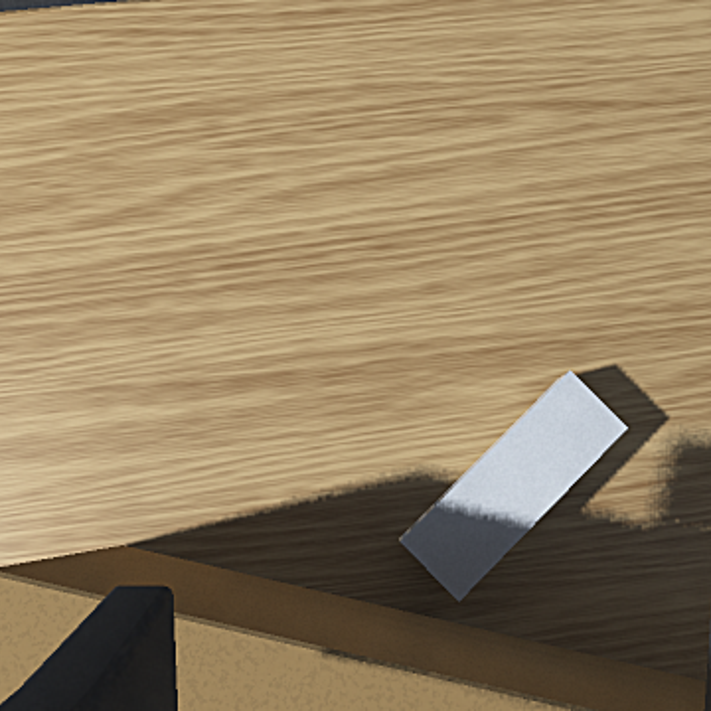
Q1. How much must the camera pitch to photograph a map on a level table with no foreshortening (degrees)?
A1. 8

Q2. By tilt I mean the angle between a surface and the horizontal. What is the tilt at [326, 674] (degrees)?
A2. 0

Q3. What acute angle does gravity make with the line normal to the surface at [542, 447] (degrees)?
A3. 0

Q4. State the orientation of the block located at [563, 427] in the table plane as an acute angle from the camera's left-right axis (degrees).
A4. 44

